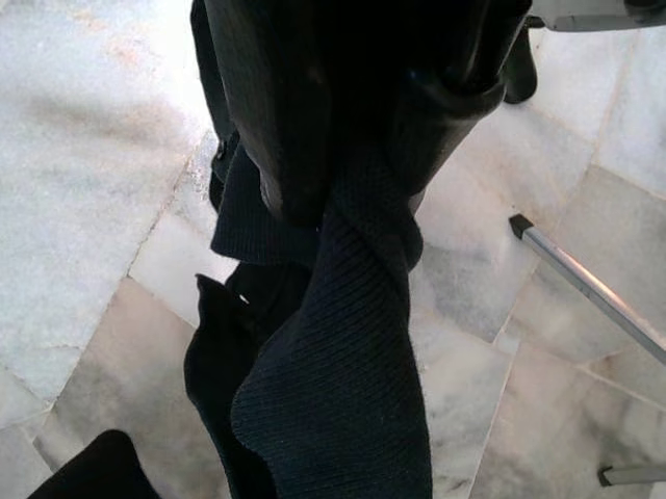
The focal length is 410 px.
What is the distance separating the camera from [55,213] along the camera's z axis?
1.989ft

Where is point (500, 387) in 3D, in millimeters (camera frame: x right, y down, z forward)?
(275, 217, 682)

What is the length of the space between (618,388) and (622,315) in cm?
27.7

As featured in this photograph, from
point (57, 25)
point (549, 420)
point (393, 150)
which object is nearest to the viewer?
point (393, 150)

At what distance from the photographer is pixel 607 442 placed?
2.314ft

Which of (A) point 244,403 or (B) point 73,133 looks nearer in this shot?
(A) point 244,403

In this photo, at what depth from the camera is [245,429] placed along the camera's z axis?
88mm

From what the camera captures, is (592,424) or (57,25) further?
(592,424)

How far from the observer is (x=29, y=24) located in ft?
1.933

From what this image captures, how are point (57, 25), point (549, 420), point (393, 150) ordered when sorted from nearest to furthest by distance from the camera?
point (393, 150), point (57, 25), point (549, 420)

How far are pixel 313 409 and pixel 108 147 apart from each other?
652mm

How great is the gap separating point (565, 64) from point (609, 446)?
64.6 centimetres

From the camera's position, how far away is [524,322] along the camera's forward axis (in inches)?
26.64

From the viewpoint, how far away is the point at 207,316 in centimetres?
18.8

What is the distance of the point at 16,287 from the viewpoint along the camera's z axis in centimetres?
60.8

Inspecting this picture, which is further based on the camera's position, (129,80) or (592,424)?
(592,424)

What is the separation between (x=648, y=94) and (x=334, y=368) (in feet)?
2.749

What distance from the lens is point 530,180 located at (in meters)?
0.660

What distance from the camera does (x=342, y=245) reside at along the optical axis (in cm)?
6.8

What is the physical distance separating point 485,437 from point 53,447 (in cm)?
68.5

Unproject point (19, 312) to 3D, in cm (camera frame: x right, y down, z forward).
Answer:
(-47.0, 8.3, 61.0)

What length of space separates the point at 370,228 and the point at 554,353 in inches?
28.93

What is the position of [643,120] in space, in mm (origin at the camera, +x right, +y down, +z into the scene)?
(507, -224, 671)
